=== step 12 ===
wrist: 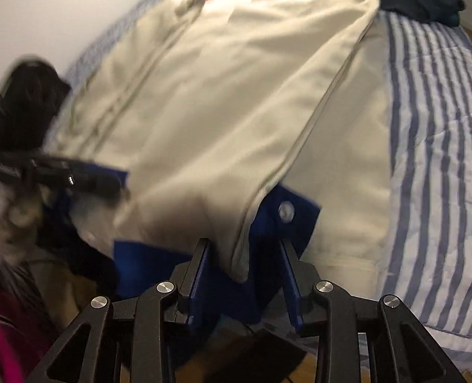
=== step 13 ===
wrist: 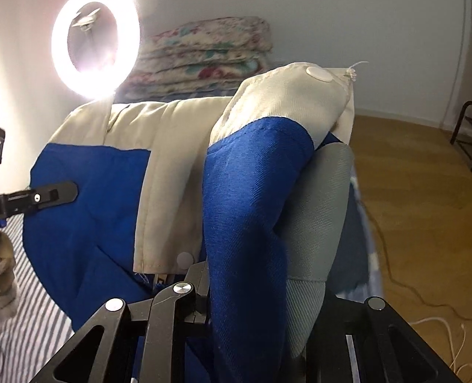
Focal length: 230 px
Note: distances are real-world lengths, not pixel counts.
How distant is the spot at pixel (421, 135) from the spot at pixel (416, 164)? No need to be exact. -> Roughly 43 centimeters
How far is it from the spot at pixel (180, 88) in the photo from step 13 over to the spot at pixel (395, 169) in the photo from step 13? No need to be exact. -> Roughly 115 centimeters
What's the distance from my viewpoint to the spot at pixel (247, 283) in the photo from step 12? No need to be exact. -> Roughly 12 centimeters
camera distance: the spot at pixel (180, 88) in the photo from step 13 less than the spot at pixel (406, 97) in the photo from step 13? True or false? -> True
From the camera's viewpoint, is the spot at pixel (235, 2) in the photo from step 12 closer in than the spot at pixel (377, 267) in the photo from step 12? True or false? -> False
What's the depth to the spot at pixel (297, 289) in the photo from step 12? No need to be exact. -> Roughly 8 centimeters
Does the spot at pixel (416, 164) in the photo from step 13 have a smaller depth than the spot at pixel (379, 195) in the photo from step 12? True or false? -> False
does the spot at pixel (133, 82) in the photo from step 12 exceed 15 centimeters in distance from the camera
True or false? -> True
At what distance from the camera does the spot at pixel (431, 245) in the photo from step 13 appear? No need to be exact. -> Roughly 63 centimeters
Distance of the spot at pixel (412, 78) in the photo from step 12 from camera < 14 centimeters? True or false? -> False
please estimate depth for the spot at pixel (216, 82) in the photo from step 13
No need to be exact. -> Roughly 92 centimeters
